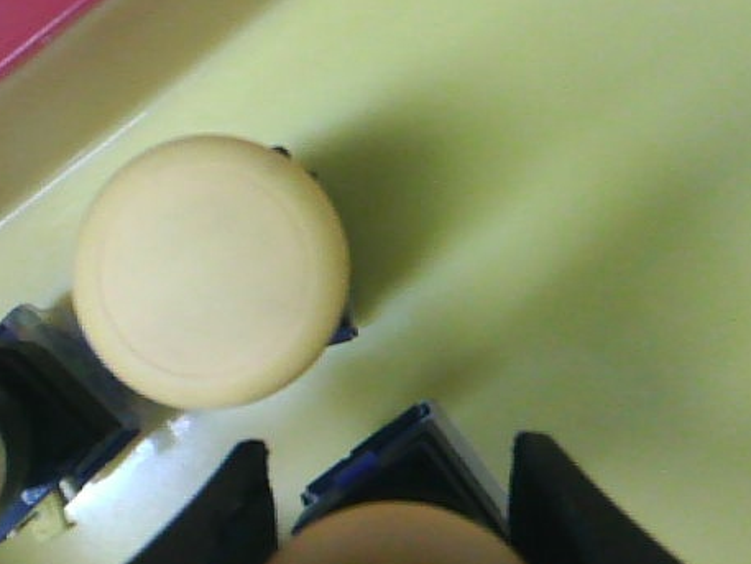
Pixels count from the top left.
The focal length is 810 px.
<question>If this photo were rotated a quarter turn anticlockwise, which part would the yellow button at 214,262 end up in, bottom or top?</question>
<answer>Bottom</answer>
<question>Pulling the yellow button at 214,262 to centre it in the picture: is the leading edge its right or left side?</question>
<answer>Right</answer>
